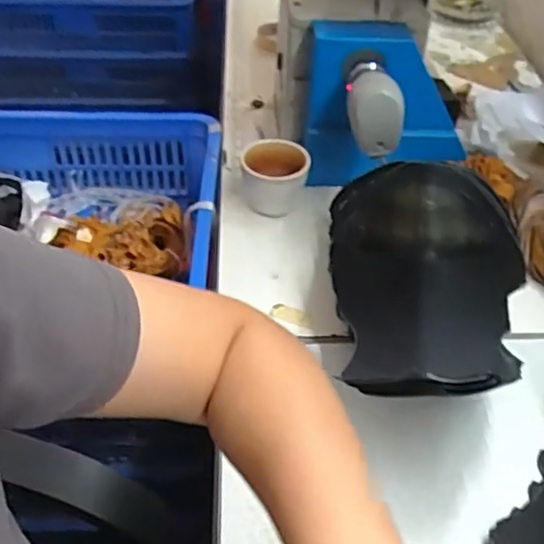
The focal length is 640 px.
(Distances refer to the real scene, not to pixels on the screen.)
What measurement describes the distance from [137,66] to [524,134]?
1042 millimetres

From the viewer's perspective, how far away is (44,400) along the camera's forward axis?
0.296m

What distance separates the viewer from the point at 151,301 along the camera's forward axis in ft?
1.170

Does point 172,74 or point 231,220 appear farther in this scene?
point 172,74

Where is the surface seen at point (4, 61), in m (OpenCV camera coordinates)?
(-0.650, -0.511, 1.558)

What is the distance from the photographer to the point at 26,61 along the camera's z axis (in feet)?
5.110

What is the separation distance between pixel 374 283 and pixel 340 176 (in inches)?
10.56

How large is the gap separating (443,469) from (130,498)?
26.0cm

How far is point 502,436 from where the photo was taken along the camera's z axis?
0.555m

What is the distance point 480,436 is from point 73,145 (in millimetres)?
691

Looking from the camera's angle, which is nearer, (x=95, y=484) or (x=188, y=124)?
(x=95, y=484)

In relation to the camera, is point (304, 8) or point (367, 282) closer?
point (367, 282)

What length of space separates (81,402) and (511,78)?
99.2cm

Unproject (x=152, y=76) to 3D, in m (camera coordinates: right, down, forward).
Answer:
(-0.300, -0.491, 1.598)

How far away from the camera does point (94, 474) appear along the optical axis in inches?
21.15

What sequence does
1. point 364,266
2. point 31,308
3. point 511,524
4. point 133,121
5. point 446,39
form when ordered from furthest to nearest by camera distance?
point 446,39, point 133,121, point 364,266, point 511,524, point 31,308

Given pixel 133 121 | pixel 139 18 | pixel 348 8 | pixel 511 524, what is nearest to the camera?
pixel 511 524

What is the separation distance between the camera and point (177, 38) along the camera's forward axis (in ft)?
5.067

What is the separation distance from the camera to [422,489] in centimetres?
50.4

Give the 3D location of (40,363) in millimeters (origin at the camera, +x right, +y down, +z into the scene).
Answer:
(-102, 40, 288)

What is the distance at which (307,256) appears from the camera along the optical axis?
72.8 cm

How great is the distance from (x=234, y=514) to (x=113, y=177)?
60.4 centimetres

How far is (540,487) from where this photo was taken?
0.522 metres
